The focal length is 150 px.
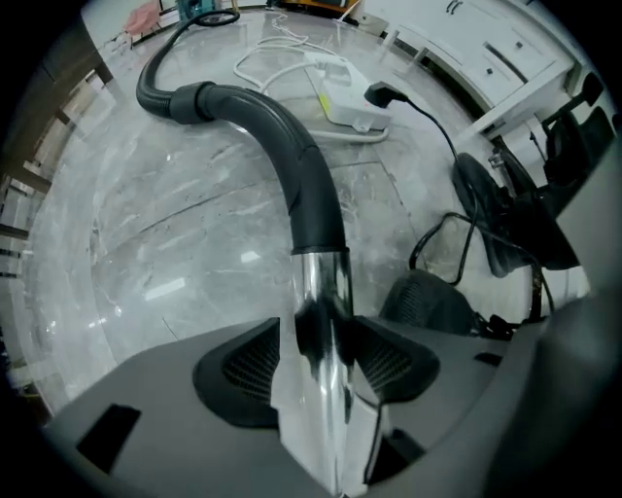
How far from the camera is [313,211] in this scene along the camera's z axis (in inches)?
2.82

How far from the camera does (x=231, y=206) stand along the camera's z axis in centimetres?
11.2

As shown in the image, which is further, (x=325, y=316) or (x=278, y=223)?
(x=278, y=223)

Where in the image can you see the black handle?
(291,157)

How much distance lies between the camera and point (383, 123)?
0.15m

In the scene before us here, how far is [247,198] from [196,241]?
5.5 cm

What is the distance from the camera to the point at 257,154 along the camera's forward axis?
0.411 ft

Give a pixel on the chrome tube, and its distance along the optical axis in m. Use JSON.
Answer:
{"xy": [320, 320], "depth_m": 0.070}

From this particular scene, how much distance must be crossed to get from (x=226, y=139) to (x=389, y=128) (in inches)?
8.77

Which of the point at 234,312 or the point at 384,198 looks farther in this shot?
the point at 384,198

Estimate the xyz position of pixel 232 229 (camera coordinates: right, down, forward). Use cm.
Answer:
(-6.5, -1.6, 10.9)

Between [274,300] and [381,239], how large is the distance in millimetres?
111

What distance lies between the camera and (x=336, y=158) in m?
0.14

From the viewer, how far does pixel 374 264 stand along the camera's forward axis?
0.425 feet

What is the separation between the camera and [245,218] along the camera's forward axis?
113mm

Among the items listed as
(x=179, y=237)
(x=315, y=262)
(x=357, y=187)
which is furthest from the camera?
(x=357, y=187)

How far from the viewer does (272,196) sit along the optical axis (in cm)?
12.1

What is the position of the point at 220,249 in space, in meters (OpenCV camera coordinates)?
(-0.074, 0.001, 0.105)

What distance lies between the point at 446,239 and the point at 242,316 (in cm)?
25.2
